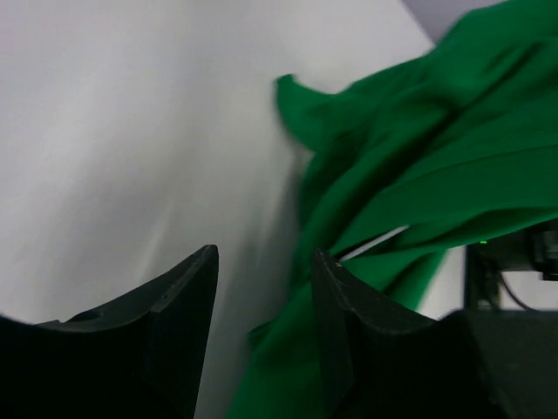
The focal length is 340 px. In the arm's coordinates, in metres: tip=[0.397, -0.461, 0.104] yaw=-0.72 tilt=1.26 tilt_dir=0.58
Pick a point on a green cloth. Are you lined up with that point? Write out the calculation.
Green cloth: pixel (438, 144)
Going straight down, the gripper lands at: (193, 266)
Error right in the image ≈ 0.051 m
Error up in the image ≈ 0.046 m
Image right, in the arm's axes = (cos(yaw), sin(yaw)) = (cos(-0.72), sin(-0.72)) = (0.752, -0.659)
Image up, in the arm's axes = (-sin(yaw), cos(yaw)) = (0.659, 0.752)
Move = error right × image right + error up × image up = 0.051 × (0.752, -0.659) + 0.046 × (0.659, 0.752) = (0.069, 0.001) m
Goal = tip + move = (0.397, -0.461) + (0.069, 0.001) = (0.466, -0.460) m
Length of the move = √(0.069² + 0.001²) = 0.069 m
Lined up (within 0.02 m)? 0.069 ≥ 0.02, so no
